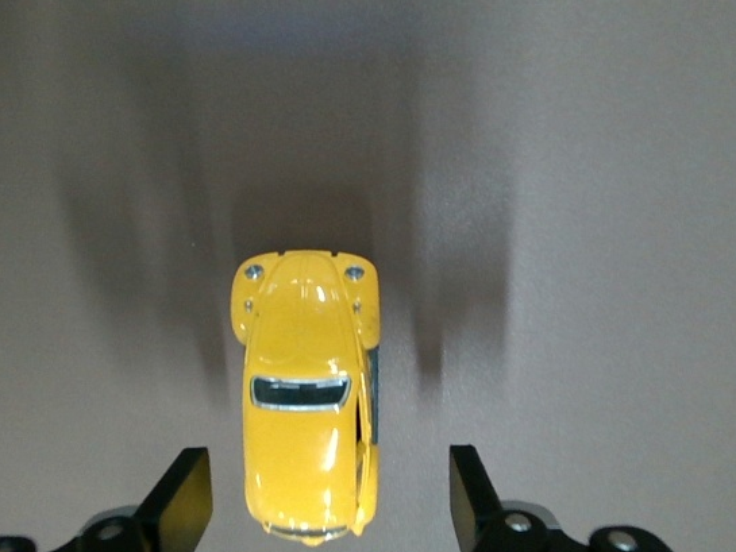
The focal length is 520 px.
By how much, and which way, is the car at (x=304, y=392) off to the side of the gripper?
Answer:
0.5 centimeters left
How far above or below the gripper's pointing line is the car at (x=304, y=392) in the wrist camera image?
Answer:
3.1 centimeters up
